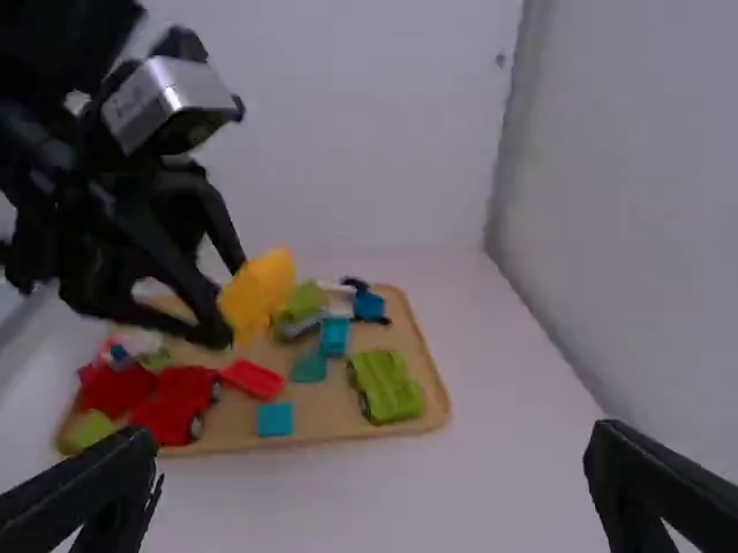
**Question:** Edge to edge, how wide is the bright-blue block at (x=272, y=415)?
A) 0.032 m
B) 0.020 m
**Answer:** A)

